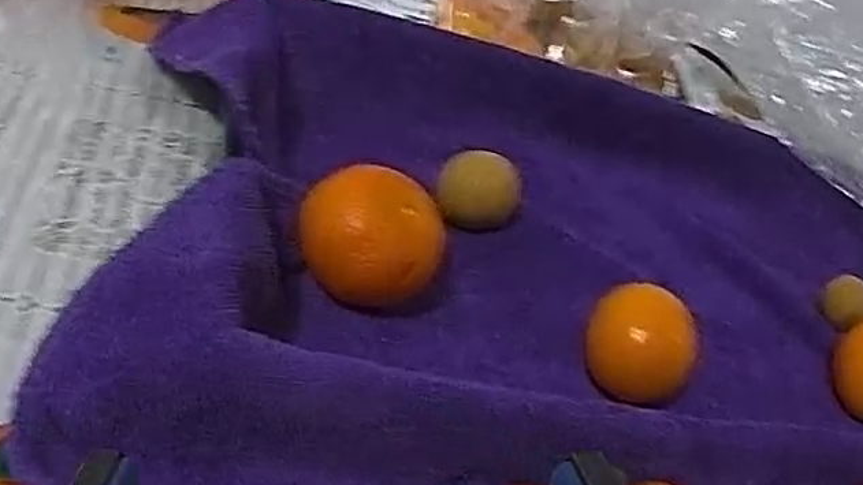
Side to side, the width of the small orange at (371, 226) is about 0.04 metres.
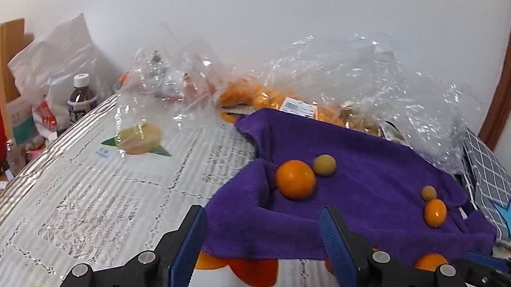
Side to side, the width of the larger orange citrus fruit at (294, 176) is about 0.04 metres.
